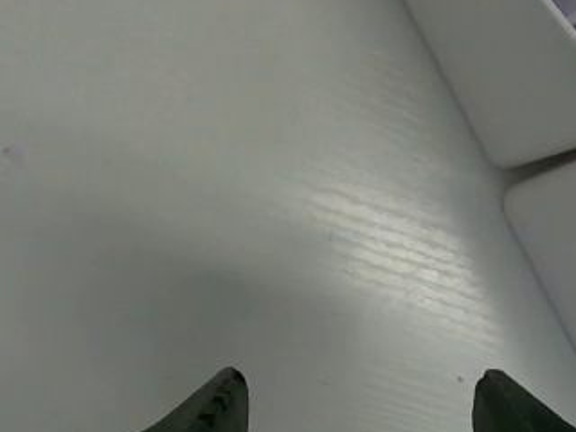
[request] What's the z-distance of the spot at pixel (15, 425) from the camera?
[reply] Measured from the camera, the spot at pixel (15, 425) is 28.7 centimetres away.
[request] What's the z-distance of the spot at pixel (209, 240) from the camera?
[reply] Measured from the camera, the spot at pixel (209, 240) is 28.8 centimetres away.
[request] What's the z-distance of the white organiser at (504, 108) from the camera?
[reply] Measured from the camera, the white organiser at (504, 108) is 23.7 centimetres away.
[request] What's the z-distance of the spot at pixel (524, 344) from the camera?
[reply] Measured from the camera, the spot at pixel (524, 344) is 28.2 centimetres away.
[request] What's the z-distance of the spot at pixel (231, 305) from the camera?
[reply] Measured from the camera, the spot at pixel (231, 305) is 28.6 centimetres away.
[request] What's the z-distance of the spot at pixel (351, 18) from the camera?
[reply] Measured from the camera, the spot at pixel (351, 18) is 29.1 centimetres away.
